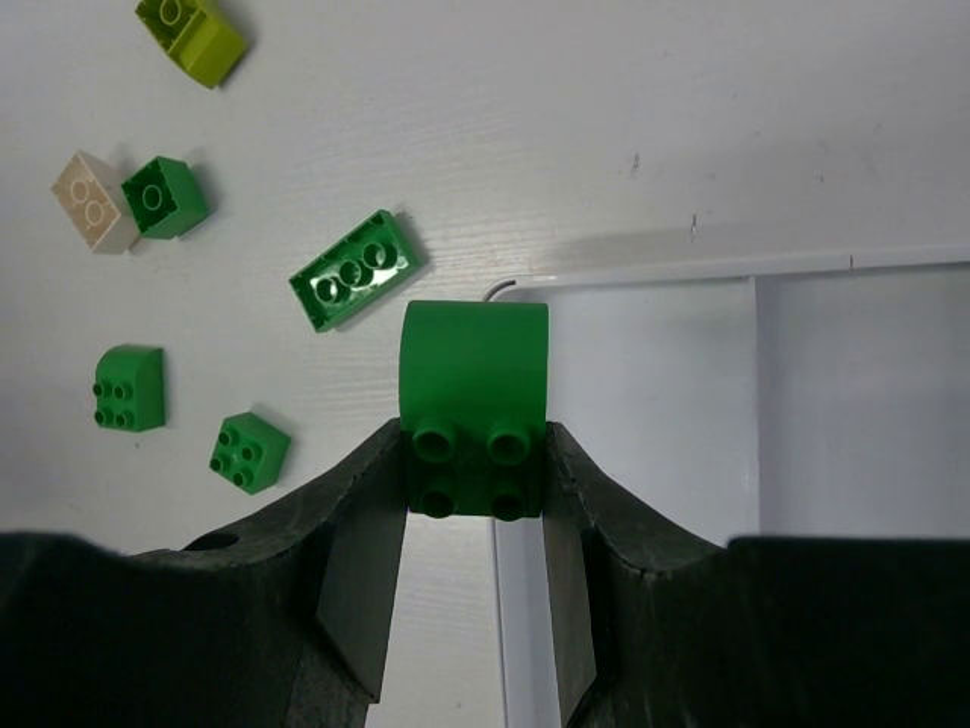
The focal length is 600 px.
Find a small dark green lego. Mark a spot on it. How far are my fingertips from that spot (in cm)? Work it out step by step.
Where the fingertips would meet: pixel (475, 435), depth: about 14.9 cm
Small dark green lego: pixel (129, 375), depth: about 33.4 cm
Ahead = object depth - fingertip depth = 33.4 - 14.9 = 18.5 cm
Right of the fingertips: about -20.2 cm
Down from the fingertips: about -1.0 cm
Straight-line distance = sqrt(ahead^2 + right^2 + down^2) = sqrt(18.5^2 + (-20.2)^2 + (-1.0)^2) = 27.4 cm
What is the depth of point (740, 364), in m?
0.25
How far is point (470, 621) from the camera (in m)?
0.30
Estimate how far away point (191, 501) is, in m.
0.35
